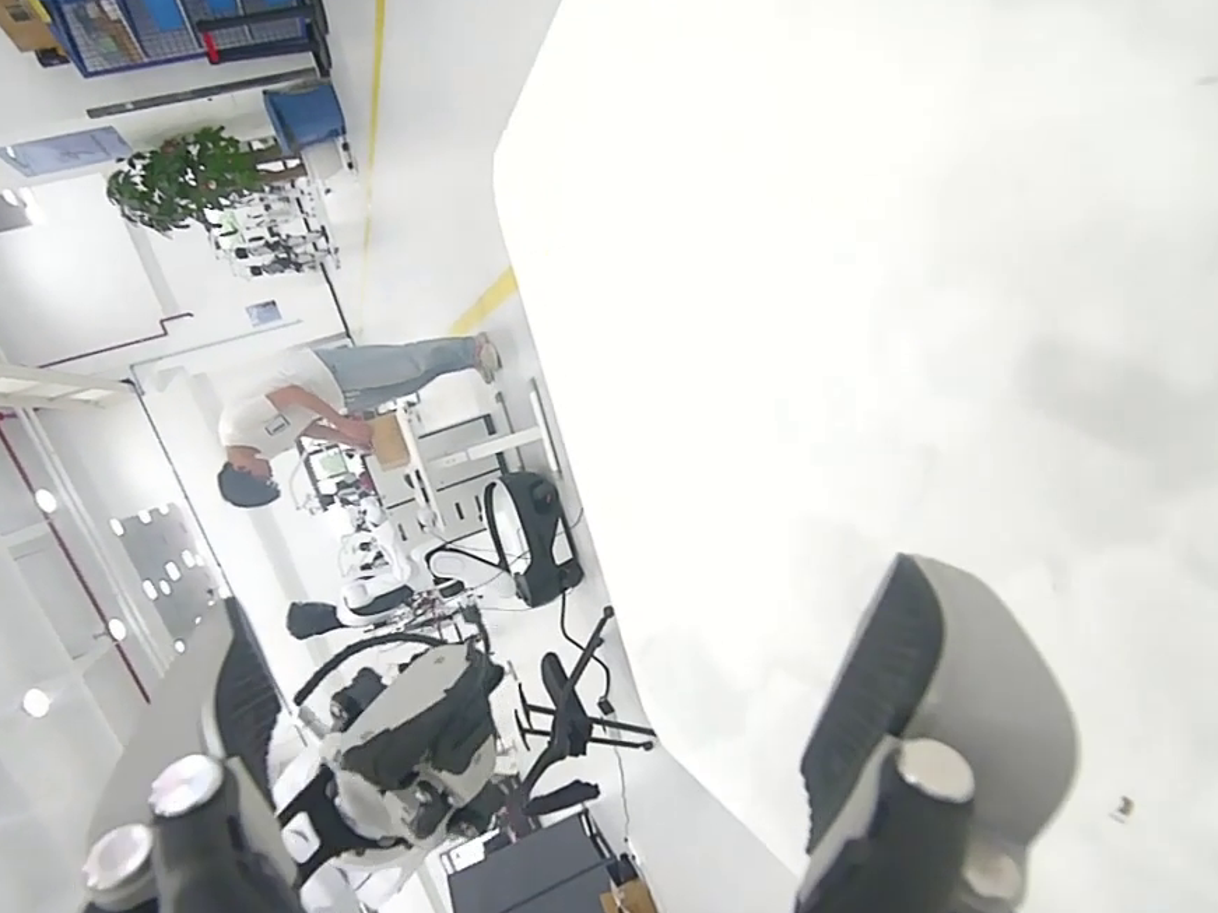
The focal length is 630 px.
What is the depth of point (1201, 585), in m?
0.161
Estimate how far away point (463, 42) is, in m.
2.239
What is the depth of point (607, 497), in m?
0.555
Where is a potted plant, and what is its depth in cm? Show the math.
Pixel: (165, 186)
Edge pixels: (121, 212), (249, 146)
Span in pixels = √((249 − 121)² + (212 − 146)²) = 144 px
Real span ≈ 109.5 cm
Distance from the camera = focal length × real span / span in pixels = 630 × 109.5 / 144 = 479.1 cm
